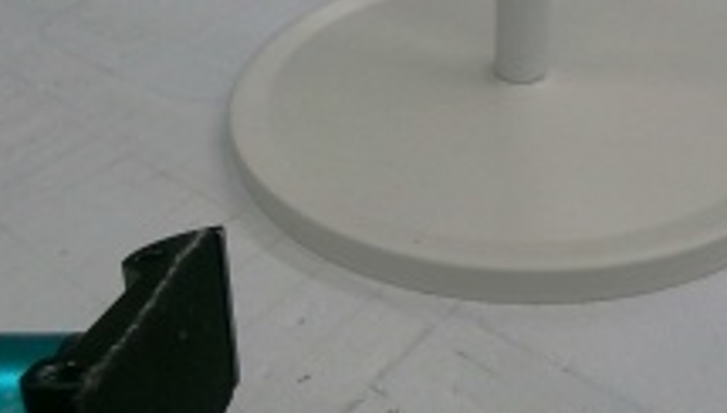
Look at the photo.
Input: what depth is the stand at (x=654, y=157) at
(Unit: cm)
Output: It's about 21.6 cm away.
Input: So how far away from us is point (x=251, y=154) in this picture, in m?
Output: 0.238 m.
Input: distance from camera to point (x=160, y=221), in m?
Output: The depth is 0.233 m.
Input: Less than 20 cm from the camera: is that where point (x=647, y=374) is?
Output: yes
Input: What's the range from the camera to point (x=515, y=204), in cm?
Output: The depth is 20.4 cm.
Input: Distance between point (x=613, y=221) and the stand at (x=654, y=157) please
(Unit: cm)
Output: My estimate is 3.4 cm.
